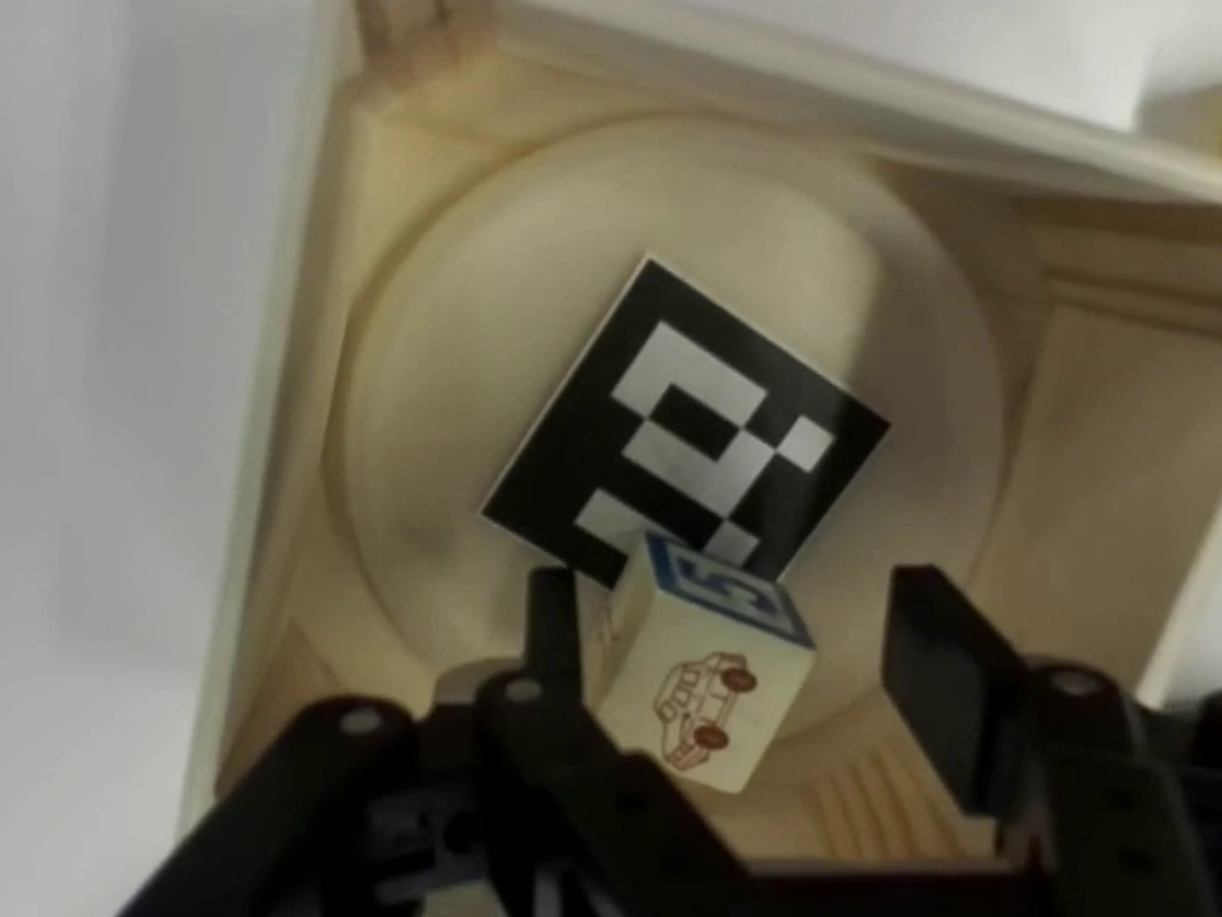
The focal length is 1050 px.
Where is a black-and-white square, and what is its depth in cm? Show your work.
Pixel: (687, 420)
Edges: (603, 582), (768, 340)
Span in pixels = √((768 − 603)² + (582 − 340)²) = 293 px
True span ≈ 5.1 cm
Depth = focal length × true span / span in pixels = 1050 × 5.1 / 293 = 18.3 cm
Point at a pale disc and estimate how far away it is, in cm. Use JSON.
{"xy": [486, 335], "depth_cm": 17.7}
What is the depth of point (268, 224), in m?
0.177
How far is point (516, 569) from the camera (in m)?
0.190
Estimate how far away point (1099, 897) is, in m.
0.082
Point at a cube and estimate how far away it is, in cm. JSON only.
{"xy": [709, 667], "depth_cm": 16.5}
